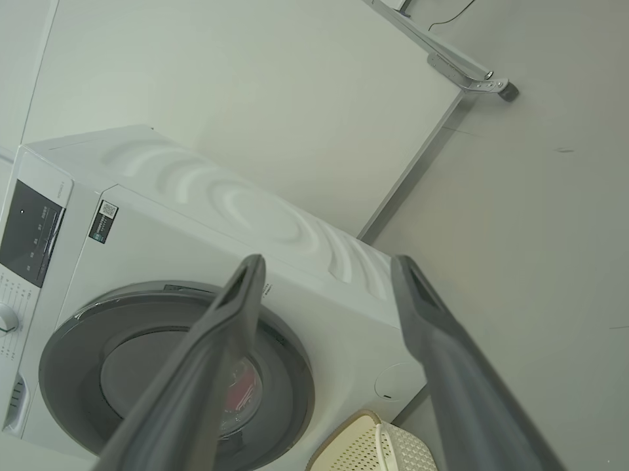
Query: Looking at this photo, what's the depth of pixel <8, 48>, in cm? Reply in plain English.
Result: Looking through the camera, pixel <8, 48> is about 84.6 cm away.
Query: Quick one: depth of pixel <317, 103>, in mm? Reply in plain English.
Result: The distance from the camera to pixel <317, 103> is 1013 mm.
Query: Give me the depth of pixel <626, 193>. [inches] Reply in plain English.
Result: Looking through the camera, pixel <626, 193> is about 21.6 in away.
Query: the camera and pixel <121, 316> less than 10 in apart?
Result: Nope
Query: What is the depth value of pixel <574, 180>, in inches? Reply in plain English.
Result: Pixel <574, 180> is at a depth of 25.6 in.
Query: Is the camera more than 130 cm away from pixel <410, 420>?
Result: Nope
